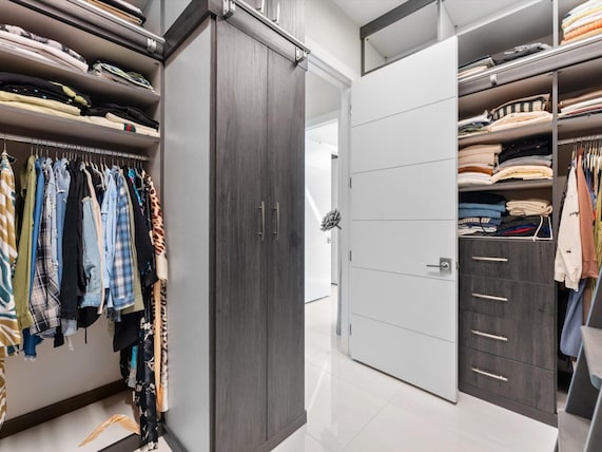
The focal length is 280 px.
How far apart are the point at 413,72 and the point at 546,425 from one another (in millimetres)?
2521

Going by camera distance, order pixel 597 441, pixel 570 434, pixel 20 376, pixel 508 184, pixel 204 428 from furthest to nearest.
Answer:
pixel 508 184 > pixel 20 376 > pixel 204 428 > pixel 570 434 > pixel 597 441

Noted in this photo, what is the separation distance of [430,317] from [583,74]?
6.08 feet

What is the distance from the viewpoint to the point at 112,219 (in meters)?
1.41

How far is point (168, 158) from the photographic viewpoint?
5.22 feet

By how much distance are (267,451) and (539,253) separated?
79.6 inches

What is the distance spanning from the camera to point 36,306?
3.88 ft

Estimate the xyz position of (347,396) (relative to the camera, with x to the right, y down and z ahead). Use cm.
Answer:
(33, 124, 203)

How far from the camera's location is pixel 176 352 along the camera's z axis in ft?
4.90

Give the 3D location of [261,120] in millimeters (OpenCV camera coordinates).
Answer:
(-211, -557, 1455)

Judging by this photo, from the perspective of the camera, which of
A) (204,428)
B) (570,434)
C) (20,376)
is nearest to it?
(570,434)

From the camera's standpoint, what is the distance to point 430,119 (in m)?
2.09

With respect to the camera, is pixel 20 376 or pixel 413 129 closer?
pixel 20 376

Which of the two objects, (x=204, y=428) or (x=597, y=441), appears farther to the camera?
(x=204, y=428)

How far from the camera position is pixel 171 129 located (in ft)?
5.12

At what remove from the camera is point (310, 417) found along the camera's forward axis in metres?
1.80

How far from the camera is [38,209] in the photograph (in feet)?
4.04

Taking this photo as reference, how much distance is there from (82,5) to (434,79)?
2.18 meters

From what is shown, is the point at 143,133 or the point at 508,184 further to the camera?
the point at 508,184

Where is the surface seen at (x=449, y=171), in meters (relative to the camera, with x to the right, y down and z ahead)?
(1.04, -0.38, 2.00)

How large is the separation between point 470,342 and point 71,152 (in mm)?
2953

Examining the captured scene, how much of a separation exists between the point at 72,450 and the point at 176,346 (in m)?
0.75

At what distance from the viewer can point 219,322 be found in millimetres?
1251
